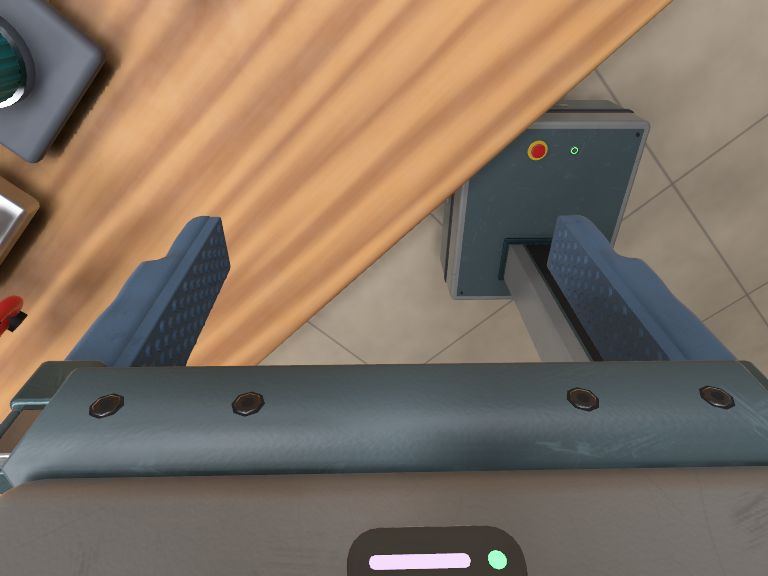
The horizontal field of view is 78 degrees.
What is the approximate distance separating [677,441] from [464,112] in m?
0.561

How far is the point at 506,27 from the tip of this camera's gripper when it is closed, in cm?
47.1

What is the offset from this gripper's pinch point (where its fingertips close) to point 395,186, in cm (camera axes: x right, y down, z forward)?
(1.3, -11.7, 45.9)

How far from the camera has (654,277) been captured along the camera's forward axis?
125 millimetres

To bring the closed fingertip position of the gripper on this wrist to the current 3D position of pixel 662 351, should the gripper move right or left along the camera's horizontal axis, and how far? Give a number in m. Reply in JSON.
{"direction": "right", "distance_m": 0.058}

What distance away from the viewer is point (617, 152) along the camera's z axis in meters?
1.160

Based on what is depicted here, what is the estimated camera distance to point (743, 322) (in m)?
1.803

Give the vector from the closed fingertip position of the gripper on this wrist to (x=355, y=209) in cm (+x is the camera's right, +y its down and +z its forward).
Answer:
(-4.0, -8.9, 47.5)

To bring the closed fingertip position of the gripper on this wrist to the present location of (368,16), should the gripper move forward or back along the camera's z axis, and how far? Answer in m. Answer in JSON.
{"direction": "forward", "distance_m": 0.352}

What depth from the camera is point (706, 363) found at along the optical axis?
0.079 m

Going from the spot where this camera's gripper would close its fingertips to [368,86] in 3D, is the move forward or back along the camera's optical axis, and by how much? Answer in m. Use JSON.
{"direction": "forward", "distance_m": 0.391}

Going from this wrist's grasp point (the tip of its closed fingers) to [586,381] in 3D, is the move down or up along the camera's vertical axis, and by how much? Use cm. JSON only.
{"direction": "down", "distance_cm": 3.1}

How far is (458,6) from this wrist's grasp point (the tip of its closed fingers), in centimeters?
45.9

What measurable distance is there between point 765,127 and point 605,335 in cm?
172.6

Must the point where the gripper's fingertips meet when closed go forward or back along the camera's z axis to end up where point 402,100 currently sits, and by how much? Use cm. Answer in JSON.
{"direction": "forward", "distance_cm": 40.0}

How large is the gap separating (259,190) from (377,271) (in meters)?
1.022

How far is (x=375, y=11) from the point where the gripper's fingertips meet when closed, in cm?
44.9

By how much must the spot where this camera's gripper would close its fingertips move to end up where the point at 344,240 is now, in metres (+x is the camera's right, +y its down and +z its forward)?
(-0.057, -0.050, 0.500)

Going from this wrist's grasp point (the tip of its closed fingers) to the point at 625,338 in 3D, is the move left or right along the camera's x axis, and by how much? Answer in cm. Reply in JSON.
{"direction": "right", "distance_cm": 5.7}

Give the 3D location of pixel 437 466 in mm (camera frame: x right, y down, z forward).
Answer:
(7, 24, 63)
